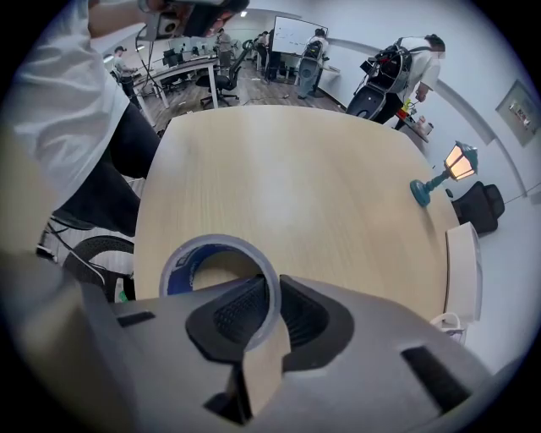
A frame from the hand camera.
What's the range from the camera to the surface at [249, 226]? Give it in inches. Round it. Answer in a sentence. In camera coordinates, the surface at [249, 226] has a depth of 6 inches.
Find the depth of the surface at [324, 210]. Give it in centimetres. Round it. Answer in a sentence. The distance between the lens and the surface at [324, 210] is 17 centimetres.
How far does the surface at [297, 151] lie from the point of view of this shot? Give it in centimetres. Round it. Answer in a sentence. The surface at [297, 151] has a depth from the camera of 21 centimetres.
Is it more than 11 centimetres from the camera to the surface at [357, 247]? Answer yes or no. Yes
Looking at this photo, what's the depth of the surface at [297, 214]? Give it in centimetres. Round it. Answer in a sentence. Along the camera's viewing axis, the surface at [297, 214] is 16 centimetres out.
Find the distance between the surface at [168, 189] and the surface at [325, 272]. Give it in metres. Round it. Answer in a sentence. From the surface at [168, 189] to the surface at [325, 272] it is 0.24 metres.
